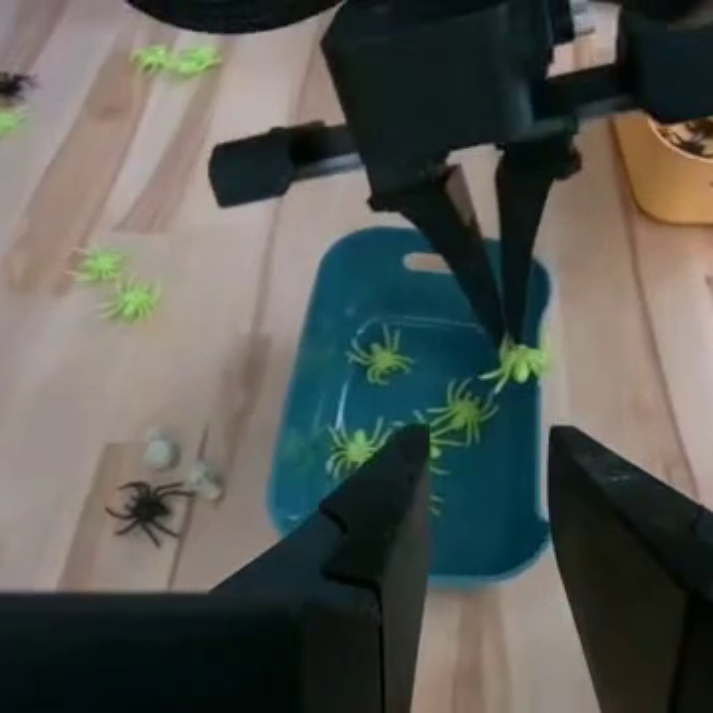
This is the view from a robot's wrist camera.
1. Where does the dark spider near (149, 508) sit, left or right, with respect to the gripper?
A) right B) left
B
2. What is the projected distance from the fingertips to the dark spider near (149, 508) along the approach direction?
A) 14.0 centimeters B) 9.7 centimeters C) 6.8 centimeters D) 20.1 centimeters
A
